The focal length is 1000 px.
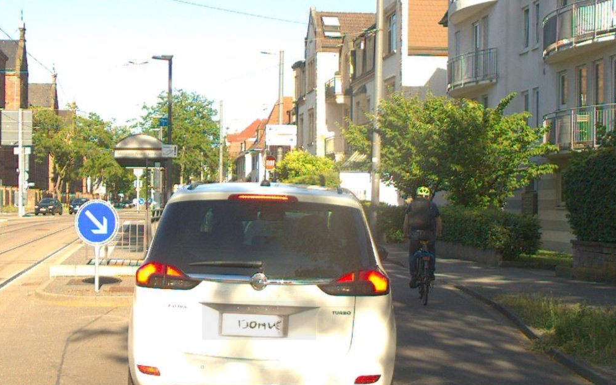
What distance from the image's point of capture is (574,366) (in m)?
10.3

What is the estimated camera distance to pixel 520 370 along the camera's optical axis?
32.4ft

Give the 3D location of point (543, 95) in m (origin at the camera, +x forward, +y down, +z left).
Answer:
(32.18, -2.91, -7.33)

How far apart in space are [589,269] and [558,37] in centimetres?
1137

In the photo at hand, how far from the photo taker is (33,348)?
10.1 metres

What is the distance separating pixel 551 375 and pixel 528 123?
25760mm

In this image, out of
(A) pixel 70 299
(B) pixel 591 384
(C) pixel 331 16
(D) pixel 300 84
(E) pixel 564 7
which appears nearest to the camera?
(B) pixel 591 384

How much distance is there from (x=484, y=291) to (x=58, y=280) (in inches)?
285

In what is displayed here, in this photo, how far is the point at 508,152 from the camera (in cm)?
2916

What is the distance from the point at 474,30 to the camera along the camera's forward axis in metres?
39.1

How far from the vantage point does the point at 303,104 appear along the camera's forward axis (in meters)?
72.9

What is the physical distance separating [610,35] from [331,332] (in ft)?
74.5

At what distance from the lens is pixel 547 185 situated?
32.0 metres

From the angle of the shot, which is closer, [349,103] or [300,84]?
[349,103]

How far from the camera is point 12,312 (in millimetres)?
13029

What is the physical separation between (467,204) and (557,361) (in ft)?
64.3

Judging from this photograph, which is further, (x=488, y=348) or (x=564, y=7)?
(x=564, y=7)

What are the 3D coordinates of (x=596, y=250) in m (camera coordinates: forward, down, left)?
(19.08, 1.03, -5.31)

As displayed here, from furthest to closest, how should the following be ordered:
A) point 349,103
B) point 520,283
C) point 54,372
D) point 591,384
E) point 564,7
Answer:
point 349,103 → point 564,7 → point 520,283 → point 591,384 → point 54,372

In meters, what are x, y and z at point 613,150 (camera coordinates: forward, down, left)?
(18.35, -0.72, -5.39)

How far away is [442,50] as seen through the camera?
50656 millimetres

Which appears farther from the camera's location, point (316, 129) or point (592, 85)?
point (316, 129)

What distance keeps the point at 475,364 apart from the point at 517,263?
46.6ft
